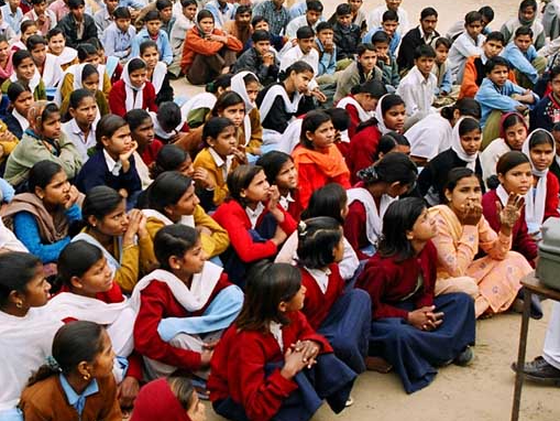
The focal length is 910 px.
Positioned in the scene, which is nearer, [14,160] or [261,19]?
[14,160]

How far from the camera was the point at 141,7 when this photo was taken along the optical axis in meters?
10.4

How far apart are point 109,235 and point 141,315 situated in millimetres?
472

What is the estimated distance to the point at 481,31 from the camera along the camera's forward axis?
8012 mm

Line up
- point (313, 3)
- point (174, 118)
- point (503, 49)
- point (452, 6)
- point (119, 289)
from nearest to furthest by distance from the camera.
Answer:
point (119, 289) < point (174, 118) < point (503, 49) < point (313, 3) < point (452, 6)

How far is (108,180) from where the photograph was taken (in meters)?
5.16

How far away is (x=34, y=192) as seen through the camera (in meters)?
4.63

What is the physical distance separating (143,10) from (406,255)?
639 centimetres

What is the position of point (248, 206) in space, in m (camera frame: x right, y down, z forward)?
(-0.17, -0.02, 4.67)

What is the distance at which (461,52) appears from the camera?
7860mm

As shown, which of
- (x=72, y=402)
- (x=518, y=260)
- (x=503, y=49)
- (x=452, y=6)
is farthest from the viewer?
(x=452, y=6)

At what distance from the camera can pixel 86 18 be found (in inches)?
367

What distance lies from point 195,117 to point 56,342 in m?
3.46

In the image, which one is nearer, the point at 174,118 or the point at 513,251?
the point at 513,251

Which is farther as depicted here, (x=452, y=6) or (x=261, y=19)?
(x=452, y=6)

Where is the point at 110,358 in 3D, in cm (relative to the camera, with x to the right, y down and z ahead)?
(-58, 51, 310)

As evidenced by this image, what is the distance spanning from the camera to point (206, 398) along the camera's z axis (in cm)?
390

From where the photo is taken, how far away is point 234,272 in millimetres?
4623

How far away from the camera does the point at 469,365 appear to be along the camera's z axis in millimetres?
4250

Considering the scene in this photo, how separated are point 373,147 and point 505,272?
1.37 meters

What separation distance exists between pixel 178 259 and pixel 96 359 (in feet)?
2.55

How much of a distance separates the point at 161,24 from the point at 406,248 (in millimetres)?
5773

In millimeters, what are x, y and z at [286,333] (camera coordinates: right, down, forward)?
(24, 476, 3550)
